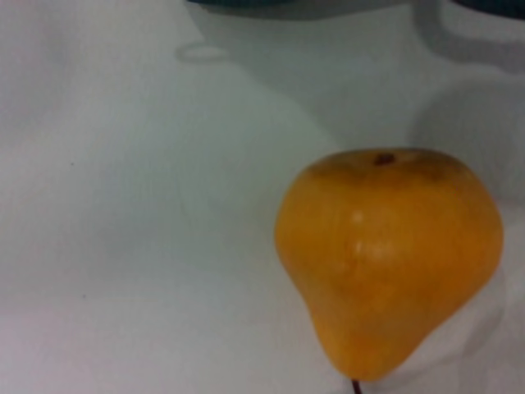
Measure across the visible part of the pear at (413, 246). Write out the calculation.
Physical span ≈ 7.4 cm
Edge pixels: (303, 298), (496, 208)
Apparent span = sqrt((496 - 303)^2 + (298 - 208)^2) = 213 px
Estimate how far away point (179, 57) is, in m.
0.229
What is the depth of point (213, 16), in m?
0.228
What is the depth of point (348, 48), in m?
0.224
